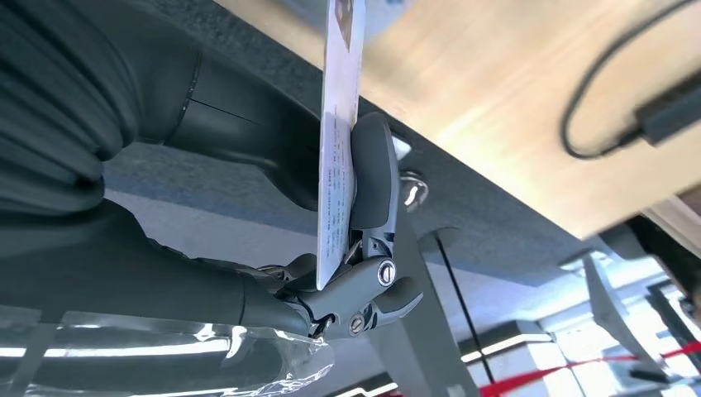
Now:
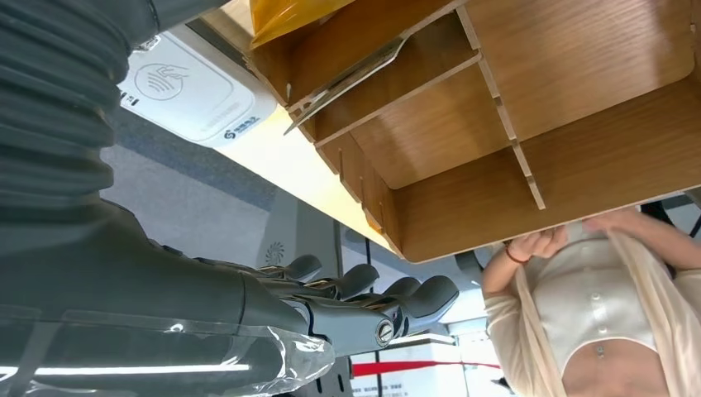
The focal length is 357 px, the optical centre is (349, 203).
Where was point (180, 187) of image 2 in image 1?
[239, 234]
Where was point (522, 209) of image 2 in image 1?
out of view
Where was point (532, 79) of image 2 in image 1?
out of view
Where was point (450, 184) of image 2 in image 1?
out of view
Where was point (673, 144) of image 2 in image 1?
out of view
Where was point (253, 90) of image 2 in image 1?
out of view
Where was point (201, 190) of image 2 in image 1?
[260, 232]
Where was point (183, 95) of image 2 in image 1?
out of view
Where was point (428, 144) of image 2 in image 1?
out of view
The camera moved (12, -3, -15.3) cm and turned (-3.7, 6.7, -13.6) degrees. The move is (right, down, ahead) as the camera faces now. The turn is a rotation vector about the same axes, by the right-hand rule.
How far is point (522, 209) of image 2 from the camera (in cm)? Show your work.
In image 1: out of view, so can't triangulate
Depth by eye ~ 22.4 cm
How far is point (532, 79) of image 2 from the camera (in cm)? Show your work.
In image 1: out of view, so can't triangulate
Depth by eye ~ 21.2 cm
